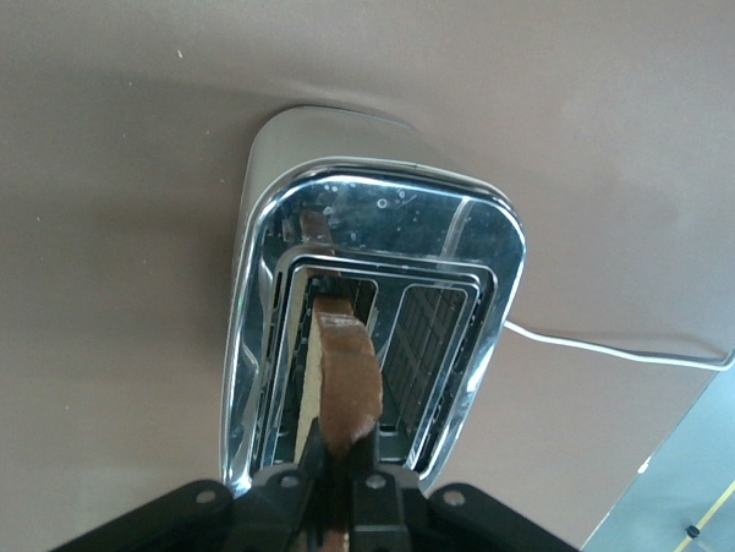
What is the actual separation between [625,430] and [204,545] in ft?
2.307

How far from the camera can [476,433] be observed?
594 millimetres

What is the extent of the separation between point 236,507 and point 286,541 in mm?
29

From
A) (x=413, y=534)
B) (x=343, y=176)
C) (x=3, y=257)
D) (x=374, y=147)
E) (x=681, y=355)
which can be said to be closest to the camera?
(x=413, y=534)

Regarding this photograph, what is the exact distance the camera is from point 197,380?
18.44 inches

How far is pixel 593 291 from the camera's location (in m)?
0.527

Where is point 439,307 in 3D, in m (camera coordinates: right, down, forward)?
(0.044, 0.019, 0.290)

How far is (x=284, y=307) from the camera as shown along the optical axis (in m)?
0.241

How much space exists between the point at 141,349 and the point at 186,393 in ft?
0.216

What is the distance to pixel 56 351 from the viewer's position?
0.423m

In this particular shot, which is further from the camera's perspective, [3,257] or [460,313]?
[3,257]

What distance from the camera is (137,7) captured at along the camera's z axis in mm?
321

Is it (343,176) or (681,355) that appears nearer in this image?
(343,176)

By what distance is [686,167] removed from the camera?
1.558 feet

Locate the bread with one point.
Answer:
[341,384]

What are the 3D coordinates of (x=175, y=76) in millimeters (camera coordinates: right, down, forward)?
(-139, -145, 344)

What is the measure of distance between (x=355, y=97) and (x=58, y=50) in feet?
0.681

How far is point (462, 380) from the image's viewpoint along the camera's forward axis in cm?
29.3
